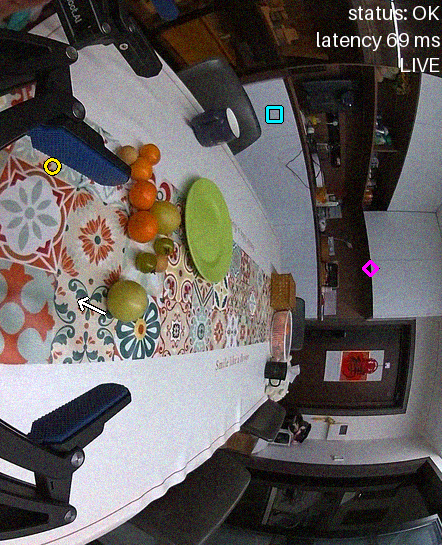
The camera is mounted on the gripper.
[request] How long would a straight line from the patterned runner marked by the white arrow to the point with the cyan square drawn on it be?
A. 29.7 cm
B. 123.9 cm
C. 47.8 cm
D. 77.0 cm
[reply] B.
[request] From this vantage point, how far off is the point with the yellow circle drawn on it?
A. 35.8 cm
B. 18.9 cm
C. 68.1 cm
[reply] B.
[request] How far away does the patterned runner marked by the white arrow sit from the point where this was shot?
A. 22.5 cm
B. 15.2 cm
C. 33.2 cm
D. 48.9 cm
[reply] A.
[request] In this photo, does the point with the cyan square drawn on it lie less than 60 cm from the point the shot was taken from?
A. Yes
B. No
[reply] B.
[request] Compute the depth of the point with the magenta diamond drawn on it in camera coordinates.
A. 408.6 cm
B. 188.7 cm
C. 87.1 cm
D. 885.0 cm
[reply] B.
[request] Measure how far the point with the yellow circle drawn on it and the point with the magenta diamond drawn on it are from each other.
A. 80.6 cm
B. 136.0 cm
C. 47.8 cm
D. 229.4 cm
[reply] D.
